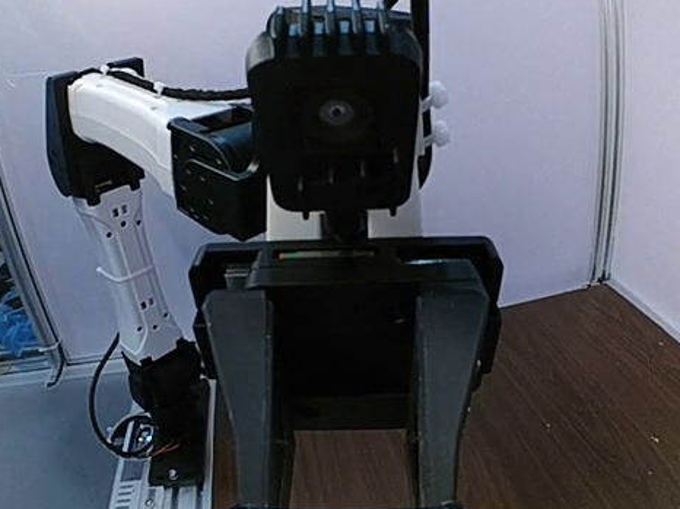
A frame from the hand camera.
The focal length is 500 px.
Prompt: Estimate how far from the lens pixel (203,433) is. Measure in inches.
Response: 23.5 in

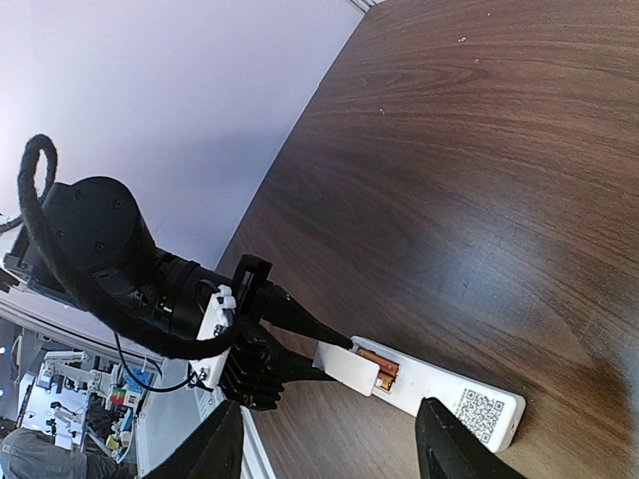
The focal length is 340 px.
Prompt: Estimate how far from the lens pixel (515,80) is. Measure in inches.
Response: 10.0 in

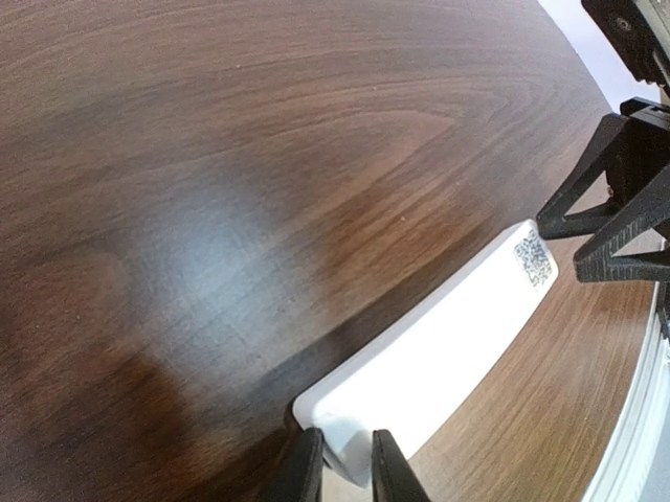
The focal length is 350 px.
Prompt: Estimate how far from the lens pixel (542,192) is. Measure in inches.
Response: 8.5 in

